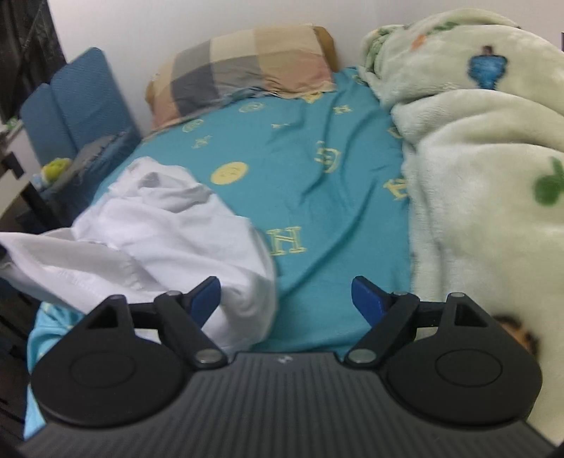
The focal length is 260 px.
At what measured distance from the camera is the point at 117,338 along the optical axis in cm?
5.5

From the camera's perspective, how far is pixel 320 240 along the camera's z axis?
0.32 m

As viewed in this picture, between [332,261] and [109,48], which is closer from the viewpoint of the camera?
[332,261]

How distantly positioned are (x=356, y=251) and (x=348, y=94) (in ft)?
1.75

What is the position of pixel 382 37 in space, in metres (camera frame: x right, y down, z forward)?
(0.254, -0.488, 0.540)

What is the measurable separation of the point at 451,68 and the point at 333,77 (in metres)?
0.68

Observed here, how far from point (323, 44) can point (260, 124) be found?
0.56 metres

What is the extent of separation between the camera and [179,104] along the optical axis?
0.82 meters

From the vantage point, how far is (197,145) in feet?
2.08

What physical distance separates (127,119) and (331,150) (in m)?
1.14

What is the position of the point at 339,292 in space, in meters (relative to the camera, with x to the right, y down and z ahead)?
(0.054, 0.073, 0.259)

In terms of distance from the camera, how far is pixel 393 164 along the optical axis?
39.1cm

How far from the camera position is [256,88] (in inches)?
31.95

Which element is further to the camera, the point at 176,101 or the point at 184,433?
the point at 176,101

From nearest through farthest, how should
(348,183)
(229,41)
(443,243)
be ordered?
(443,243) < (348,183) < (229,41)

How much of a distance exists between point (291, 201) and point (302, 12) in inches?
39.16

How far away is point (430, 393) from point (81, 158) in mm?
1303

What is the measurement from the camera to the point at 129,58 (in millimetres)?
902

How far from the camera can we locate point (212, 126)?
0.71 metres

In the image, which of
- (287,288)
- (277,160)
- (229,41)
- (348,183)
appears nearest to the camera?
(287,288)

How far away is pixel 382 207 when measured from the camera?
335 mm

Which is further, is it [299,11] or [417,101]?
[299,11]

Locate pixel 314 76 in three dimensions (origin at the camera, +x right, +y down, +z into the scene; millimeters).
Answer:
(90, -479, 773)
